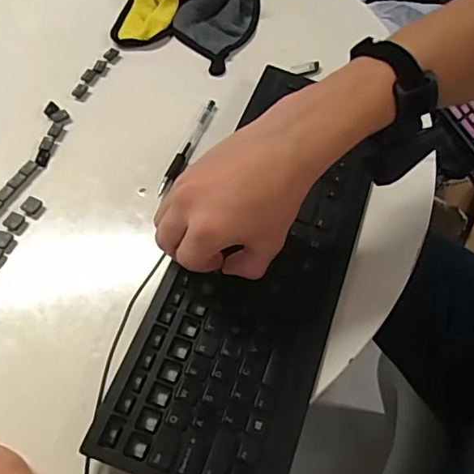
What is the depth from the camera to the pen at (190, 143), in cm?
53.8
